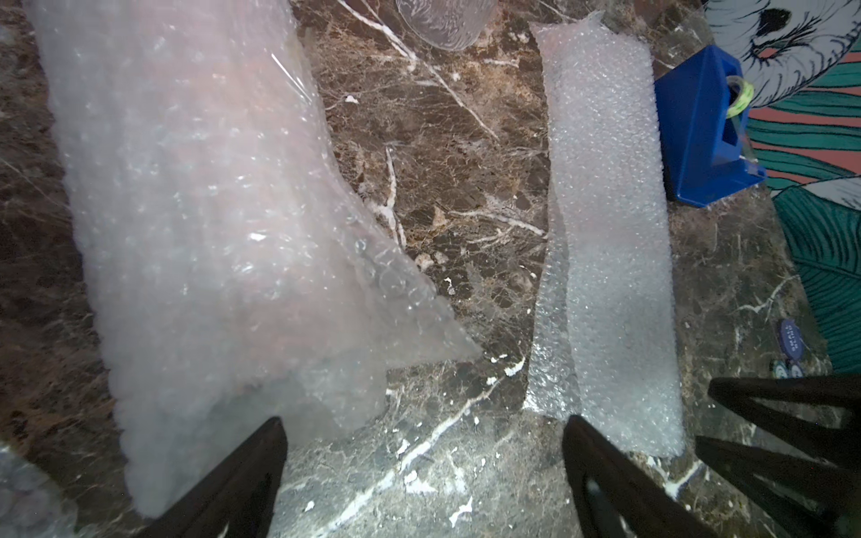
Input: Am I supposed to move up or down in my camera frame to point at the dispenser at (699, 126)?
Output: up
Input: Say whether the flat sheet at (609, 255) is less than 530 millimetres from the pincer tips. Reply YES or NO.
Output: YES
Input: find the forward offset of the dispenser at (699, 126) from the fingertips along the gripper's pointing direction
Report lengths in mm. A rough figure will do.
Output: approximately 299 millimetres
Input: Where's the dispenser at (699, 126) relative to the claw, left or right?
Output: right
